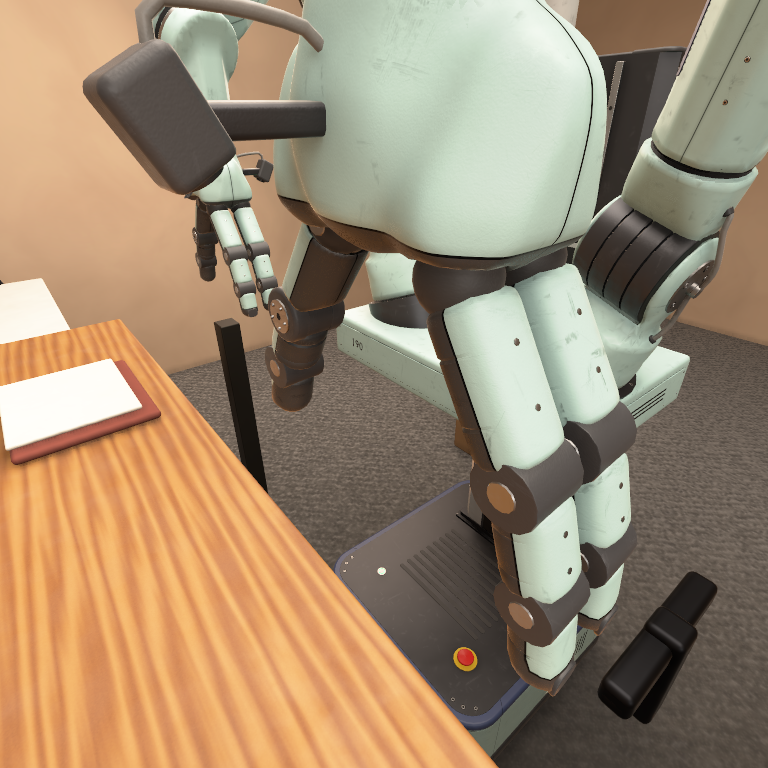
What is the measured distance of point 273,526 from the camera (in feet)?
1.892

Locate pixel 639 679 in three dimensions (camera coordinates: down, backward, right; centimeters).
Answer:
(33.9, -53.5, 29.3)

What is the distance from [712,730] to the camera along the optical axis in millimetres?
1051

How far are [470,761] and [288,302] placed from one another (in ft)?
1.248

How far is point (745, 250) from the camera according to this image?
9.109 ft

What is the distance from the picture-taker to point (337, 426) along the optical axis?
2.115m

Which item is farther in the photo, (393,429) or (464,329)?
(393,429)

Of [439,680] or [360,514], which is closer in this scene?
[439,680]

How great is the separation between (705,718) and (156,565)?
126.8cm

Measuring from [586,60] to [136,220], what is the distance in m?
2.511

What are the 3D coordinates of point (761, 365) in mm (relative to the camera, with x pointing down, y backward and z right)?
(-104, -2614, 2117)

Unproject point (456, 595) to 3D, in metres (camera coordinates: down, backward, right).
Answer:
(0.481, -1.060, 0.165)

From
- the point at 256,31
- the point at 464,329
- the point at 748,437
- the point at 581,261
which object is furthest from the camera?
the point at 256,31

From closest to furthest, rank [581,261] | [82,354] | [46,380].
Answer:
[581,261] < [46,380] < [82,354]

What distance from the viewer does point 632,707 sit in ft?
1.695

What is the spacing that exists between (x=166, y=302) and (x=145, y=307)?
0.340 ft

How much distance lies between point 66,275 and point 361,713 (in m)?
2.344

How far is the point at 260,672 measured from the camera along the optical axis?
0.423 metres

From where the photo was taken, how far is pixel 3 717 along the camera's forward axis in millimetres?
392

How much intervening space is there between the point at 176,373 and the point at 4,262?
88.9cm

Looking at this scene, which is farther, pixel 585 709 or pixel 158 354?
pixel 158 354

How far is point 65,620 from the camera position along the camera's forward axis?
0.469 m

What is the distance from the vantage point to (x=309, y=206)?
0.509 feet
